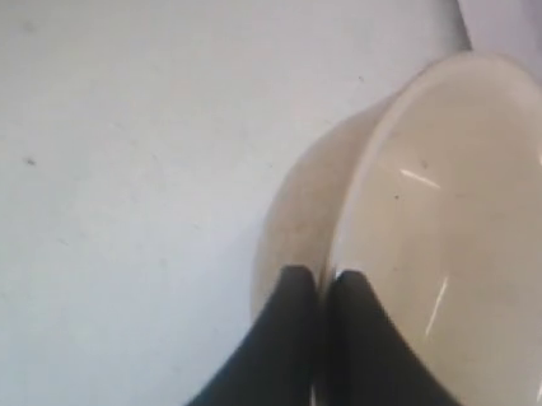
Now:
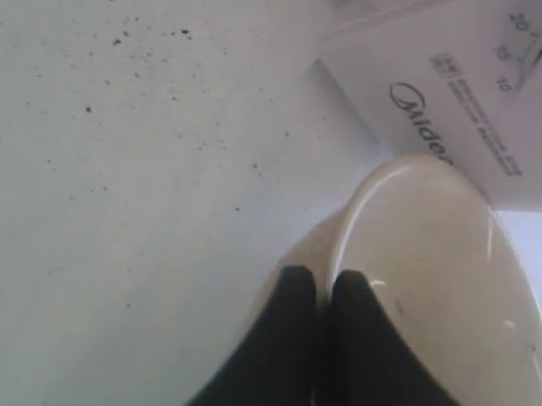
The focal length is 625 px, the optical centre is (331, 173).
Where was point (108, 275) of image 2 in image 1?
hidden
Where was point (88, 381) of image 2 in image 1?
hidden
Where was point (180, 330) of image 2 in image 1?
hidden
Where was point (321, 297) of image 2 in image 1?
on the gripper
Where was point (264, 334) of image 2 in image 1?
on the gripper
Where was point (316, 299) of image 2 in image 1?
on the gripper
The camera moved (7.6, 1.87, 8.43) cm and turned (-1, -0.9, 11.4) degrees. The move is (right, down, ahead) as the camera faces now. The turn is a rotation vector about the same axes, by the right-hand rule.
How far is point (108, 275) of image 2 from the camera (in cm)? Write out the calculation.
Same point in image 1: hidden, so can't triangulate
Depth ≈ 17.5 cm
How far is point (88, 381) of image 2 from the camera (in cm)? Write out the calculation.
Same point in image 1: hidden, so can't triangulate
Depth ≈ 16.9 cm
